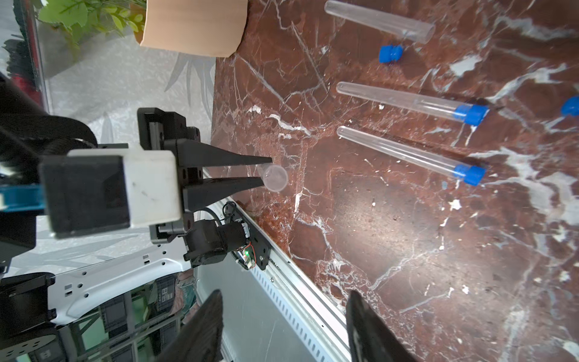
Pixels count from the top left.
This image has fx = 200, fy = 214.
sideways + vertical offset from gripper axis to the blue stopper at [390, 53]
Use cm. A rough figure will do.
12 cm right / 11 cm up
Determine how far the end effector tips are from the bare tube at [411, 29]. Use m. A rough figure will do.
0.27 m
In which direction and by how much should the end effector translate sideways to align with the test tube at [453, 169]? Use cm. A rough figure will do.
16 cm right
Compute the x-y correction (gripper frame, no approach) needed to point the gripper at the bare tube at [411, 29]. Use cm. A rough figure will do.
14 cm right / 13 cm up
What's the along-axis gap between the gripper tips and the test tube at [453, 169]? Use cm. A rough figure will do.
12 cm
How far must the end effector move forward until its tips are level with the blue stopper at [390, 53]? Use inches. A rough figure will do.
8 in
